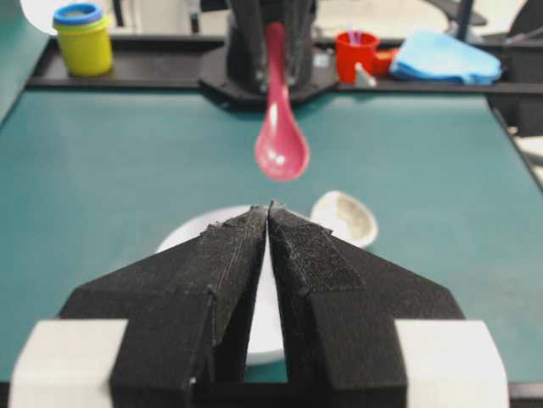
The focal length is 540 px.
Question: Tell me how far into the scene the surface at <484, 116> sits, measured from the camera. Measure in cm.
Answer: 73.0 cm.

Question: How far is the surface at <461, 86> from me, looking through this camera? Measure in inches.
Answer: 31.2 in.

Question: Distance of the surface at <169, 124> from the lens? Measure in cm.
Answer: 70.9 cm.

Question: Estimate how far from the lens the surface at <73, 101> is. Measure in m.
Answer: 0.749 m.

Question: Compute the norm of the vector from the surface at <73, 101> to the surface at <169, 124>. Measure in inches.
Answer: 5.9 in.

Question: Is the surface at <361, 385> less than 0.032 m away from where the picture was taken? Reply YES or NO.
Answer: NO.

